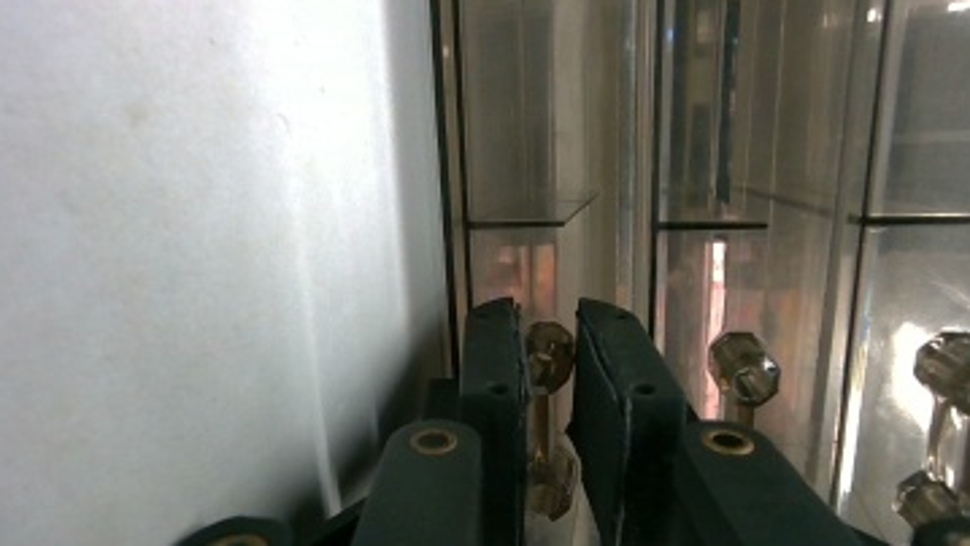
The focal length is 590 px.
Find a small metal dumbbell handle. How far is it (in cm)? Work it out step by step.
Position in the image: (741, 363)
Edges: (724, 337), (763, 402)
Size in pixels = sqrt((763 - 724)**2 + (402 - 337)**2) = 76 px
Actual size ~ 1.2 cm
Depth = focal length * actual size / size in pixels = 590 * 1.2 / 76 = 9.3 cm
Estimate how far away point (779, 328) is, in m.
0.100
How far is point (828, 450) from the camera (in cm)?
10.1
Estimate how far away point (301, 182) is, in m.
0.064
